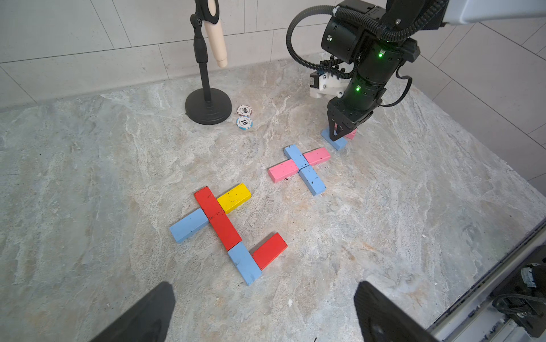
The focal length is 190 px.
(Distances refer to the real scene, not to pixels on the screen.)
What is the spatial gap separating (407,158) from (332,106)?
0.265 m

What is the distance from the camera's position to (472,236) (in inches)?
15.77

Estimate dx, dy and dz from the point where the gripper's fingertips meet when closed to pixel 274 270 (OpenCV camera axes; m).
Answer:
(0.015, 0.096, 0.229)

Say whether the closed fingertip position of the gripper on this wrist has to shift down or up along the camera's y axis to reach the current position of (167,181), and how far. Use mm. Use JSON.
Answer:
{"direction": "up", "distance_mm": 44}

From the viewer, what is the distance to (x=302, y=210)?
38.5 cm

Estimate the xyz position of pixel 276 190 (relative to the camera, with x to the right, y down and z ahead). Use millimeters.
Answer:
(24, 24, 398)

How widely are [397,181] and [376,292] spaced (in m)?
0.456

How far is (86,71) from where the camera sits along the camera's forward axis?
45.9 centimetres

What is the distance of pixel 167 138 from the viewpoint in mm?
431

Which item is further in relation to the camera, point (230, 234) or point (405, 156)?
point (405, 156)

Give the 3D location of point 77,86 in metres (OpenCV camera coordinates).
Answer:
(-0.466, -0.215, 0.474)

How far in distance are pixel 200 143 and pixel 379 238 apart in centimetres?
41.7

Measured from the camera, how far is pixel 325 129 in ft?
1.642

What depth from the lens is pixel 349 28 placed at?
0.968 feet

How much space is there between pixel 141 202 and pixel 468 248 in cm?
65.1

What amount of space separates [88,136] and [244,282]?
0.437 metres

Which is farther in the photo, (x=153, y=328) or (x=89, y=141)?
(x=89, y=141)

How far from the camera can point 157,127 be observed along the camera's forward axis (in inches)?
17.46

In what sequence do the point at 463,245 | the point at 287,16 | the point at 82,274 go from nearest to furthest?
the point at 82,274
the point at 463,245
the point at 287,16

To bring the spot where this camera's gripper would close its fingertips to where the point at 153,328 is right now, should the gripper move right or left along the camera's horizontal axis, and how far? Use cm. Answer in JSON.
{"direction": "left", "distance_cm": 4.6}

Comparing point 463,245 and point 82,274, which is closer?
point 82,274

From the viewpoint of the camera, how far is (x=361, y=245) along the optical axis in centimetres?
36.3

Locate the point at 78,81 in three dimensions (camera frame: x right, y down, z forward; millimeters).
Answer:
(-458, -224, 467)

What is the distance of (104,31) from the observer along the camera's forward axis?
1.388 ft

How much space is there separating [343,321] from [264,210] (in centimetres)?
21.0

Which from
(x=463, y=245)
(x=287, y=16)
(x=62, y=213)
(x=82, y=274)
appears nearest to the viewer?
(x=82, y=274)

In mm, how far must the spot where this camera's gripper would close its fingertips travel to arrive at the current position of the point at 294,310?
253
